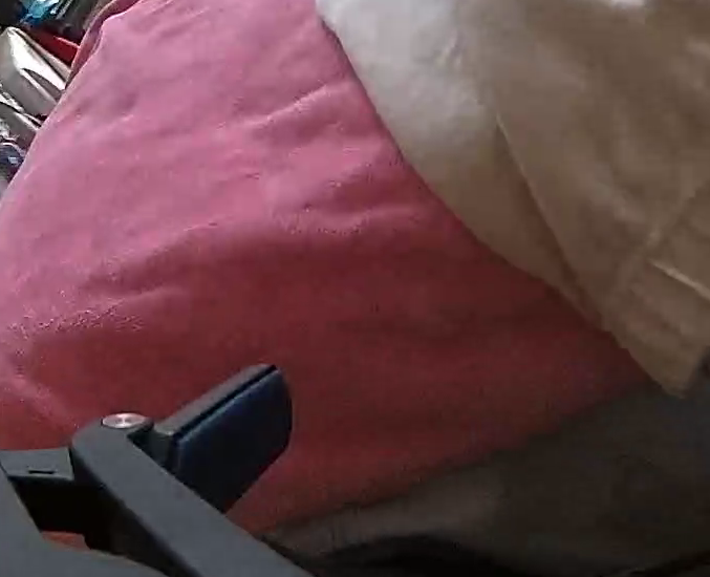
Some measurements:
<question>what depth is the point at [273, 247] at
(in inches)</question>
<answer>8.0 inches</answer>
<question>Which is the closer of the two, the point at [659, 134] or the point at [42, 272]?</question>
<answer>the point at [659, 134]</answer>
<question>Depth check: which is nearer the camera, the point at [405, 102] or the point at [627, 235]?</question>
<answer>the point at [627, 235]</answer>
<question>What is the distance between the camera and the point at [433, 310] in inches?</question>
<answer>7.1 inches</answer>
